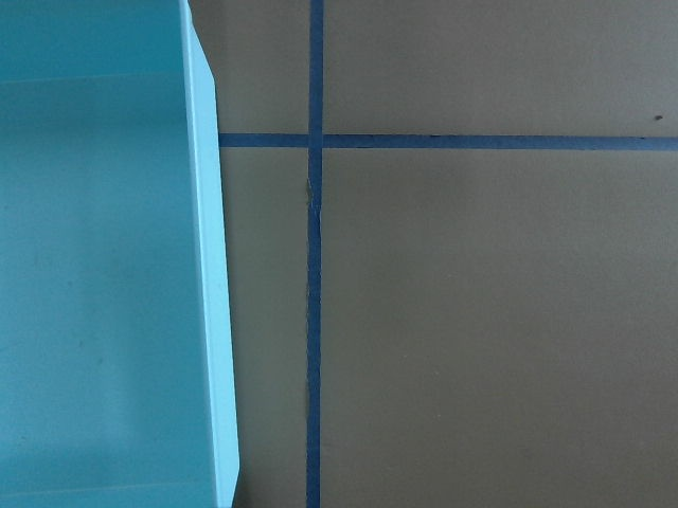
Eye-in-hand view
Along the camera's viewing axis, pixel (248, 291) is 0.37 metres out.
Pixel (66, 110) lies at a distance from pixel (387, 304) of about 0.28 metres.
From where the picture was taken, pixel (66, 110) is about 0.36 metres away.
